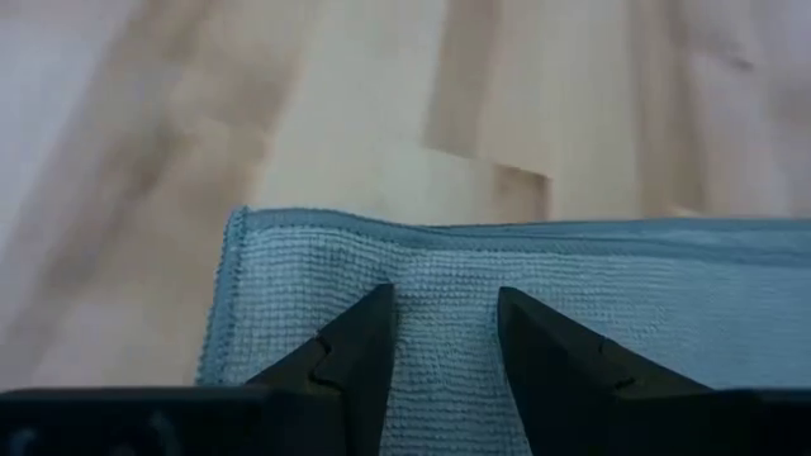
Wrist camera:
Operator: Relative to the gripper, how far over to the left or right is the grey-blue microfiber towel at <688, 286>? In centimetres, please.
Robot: It's 7 centimetres right.
